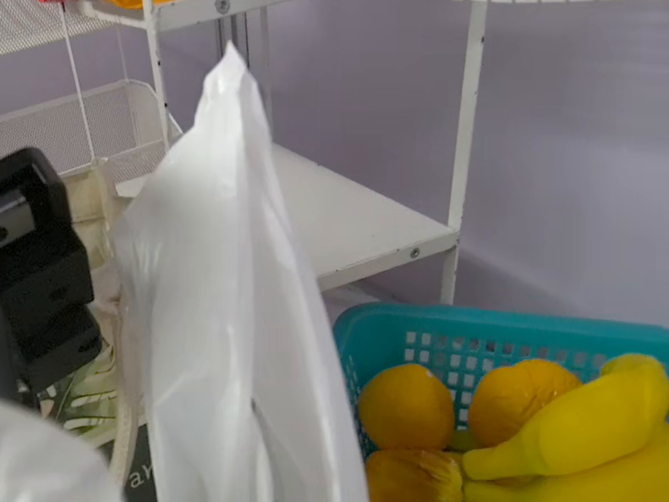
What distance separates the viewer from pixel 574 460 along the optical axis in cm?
30.0

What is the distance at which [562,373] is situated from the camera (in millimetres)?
428

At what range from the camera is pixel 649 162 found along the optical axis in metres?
0.498

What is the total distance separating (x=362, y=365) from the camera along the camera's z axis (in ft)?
1.529

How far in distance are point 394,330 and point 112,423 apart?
249 mm

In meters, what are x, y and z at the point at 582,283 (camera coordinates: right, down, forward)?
(0.187, 0.030, 0.556)

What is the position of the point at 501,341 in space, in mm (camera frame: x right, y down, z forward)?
(110, 64, 465)

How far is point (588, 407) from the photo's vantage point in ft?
1.015

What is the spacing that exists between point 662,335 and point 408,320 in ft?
0.490

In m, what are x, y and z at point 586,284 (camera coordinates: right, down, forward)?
(0.189, 0.030, 0.553)

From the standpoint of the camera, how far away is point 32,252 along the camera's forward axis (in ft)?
0.439

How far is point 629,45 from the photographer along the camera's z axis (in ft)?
1.603

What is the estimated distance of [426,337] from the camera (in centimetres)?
47.6

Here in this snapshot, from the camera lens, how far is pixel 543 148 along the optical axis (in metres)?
0.551
